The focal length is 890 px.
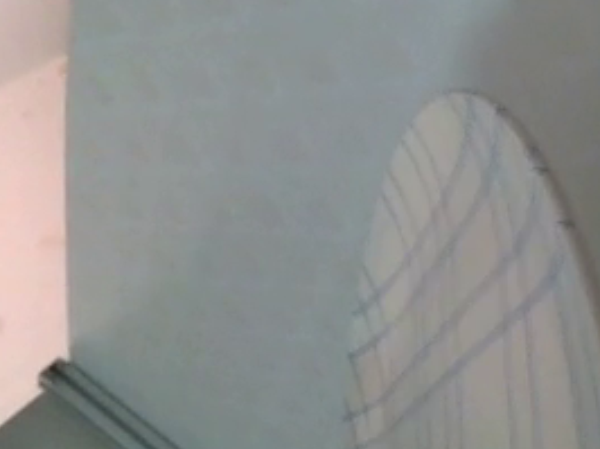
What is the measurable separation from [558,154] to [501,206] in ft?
0.951

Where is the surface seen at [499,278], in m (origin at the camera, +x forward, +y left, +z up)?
(0.161, -0.037, -0.010)

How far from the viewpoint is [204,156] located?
0.596 meters

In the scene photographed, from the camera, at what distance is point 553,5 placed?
0.391 meters

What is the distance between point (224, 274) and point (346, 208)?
151 mm

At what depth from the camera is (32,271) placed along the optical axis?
2.125m

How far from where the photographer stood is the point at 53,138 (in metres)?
2.370

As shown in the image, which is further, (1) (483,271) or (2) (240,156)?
(2) (240,156)

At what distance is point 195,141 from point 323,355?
0.594 feet

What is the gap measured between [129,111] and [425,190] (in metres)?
0.430

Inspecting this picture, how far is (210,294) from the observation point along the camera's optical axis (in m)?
0.688

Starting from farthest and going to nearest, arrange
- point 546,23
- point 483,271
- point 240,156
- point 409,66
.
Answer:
1. point 240,156
2. point 409,66
3. point 546,23
4. point 483,271

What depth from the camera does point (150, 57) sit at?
1.872ft

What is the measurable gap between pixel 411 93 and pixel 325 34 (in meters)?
0.056

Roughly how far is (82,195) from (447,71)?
366 millimetres

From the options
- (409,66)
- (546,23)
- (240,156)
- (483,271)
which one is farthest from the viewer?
(240,156)

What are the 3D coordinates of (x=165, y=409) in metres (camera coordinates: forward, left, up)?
(0.867, 0.126, -0.178)

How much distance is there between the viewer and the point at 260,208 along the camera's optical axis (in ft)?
1.945

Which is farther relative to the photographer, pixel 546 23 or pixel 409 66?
pixel 409 66

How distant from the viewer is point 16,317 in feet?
6.711

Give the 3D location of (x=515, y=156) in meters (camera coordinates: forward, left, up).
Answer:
(0.148, -0.037, 0.011)

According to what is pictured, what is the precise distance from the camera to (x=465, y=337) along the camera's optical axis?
0.183 meters
